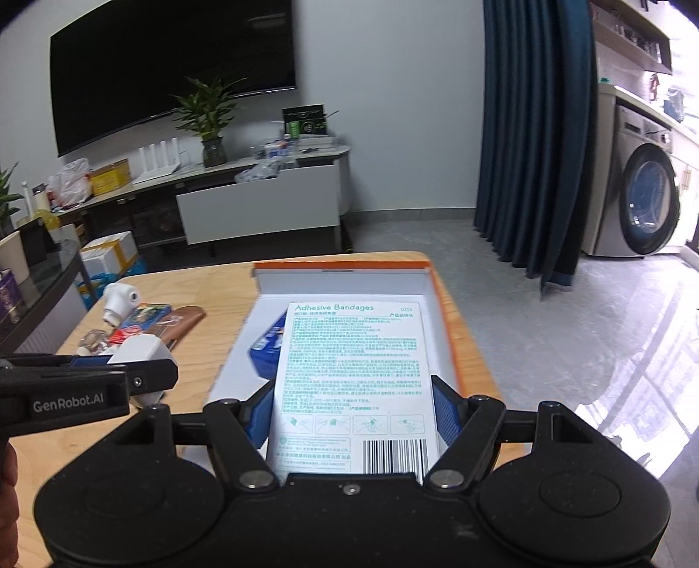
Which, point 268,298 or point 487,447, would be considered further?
point 268,298

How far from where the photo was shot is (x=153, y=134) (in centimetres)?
124.0

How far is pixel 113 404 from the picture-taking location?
0.337 feet

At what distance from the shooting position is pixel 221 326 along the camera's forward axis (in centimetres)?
38.8

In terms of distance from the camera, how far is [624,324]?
3.043 ft

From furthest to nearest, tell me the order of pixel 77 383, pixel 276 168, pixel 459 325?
pixel 276 168 > pixel 459 325 > pixel 77 383

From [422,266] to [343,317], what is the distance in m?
0.272

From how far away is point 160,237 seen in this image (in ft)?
4.166

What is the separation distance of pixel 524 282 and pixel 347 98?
113.8 cm

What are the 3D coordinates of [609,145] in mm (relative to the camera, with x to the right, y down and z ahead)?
(1200, -749, 1012)

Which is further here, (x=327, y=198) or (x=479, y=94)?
(x=479, y=94)

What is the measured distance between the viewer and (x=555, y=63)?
713mm

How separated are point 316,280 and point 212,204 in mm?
879

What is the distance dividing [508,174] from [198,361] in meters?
1.332

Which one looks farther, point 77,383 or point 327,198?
point 327,198

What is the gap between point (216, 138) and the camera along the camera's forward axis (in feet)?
3.811

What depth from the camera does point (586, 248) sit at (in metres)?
1.356

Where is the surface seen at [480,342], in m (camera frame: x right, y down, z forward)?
(0.385, 0.105, 0.917)

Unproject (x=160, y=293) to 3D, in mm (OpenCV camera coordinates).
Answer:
(-312, -23, 471)

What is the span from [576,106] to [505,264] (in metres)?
0.758

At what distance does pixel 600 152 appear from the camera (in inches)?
42.47

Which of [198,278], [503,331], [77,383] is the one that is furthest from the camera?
[503,331]

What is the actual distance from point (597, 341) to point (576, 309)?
18.4 centimetres
